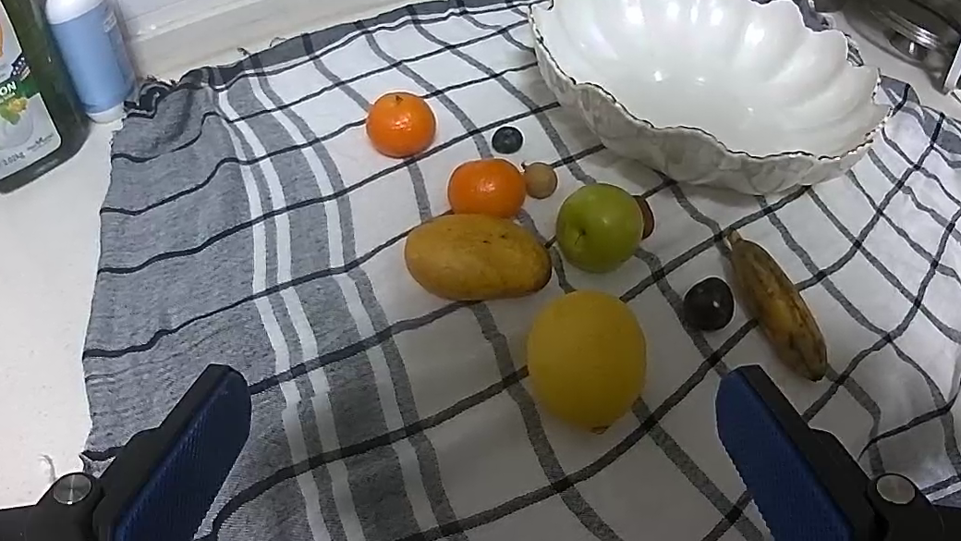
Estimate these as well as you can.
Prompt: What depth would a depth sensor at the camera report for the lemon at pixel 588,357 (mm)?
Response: 232

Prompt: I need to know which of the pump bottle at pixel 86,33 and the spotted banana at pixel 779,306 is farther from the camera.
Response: pump bottle

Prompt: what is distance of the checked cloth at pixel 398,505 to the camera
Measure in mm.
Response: 224

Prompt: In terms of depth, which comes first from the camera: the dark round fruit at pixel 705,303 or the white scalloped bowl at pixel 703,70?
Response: dark round fruit

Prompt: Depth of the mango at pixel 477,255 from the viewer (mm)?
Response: 288

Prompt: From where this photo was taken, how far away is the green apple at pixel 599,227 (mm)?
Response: 296

